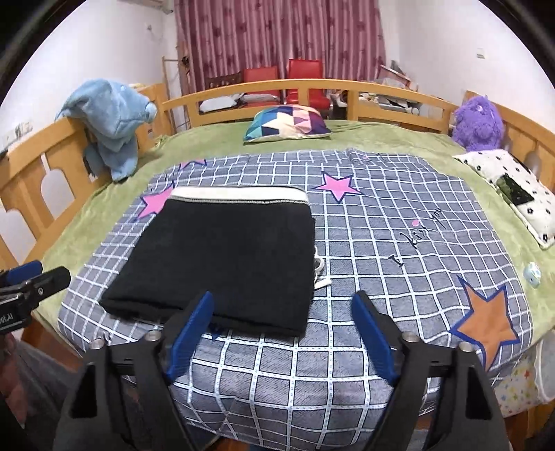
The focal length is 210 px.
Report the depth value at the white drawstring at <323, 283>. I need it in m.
0.300 metres.
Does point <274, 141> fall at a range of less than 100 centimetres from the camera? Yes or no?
Yes.
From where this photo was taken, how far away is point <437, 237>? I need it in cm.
34.8 centimetres.
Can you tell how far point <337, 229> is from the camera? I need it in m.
0.388 metres.
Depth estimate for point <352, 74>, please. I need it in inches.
71.6 inches.
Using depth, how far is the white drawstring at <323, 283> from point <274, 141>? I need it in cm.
68.4 centimetres.
